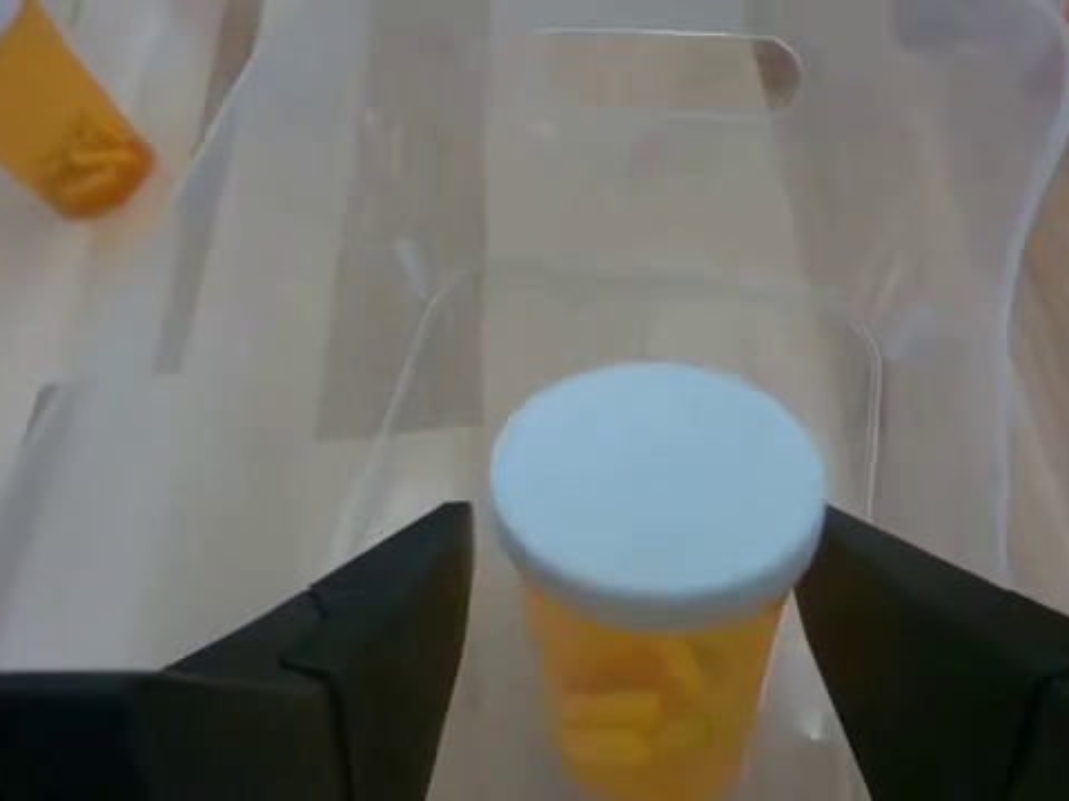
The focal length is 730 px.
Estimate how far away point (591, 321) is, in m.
0.194
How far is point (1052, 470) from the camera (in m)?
0.160
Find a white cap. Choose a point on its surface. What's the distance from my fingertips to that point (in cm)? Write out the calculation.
Where the fingertips would meet: at (636, 531), depth ~ 10.9 cm
White cap: at (660, 483), depth ~ 9.2 cm
Ahead = object depth - fingertip depth = 9.2 - 10.9 = -1.7 cm
Right of the fingertips ~ 0.1 cm
Down from the fingertips ~ -0.9 cm
Total distance = sqrt(ahead**2 + right**2 + down**2) = sqrt((-1.7)**2 + 0.1**2 + (-0.9)**2) = 1.9 cm
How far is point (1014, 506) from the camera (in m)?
0.158
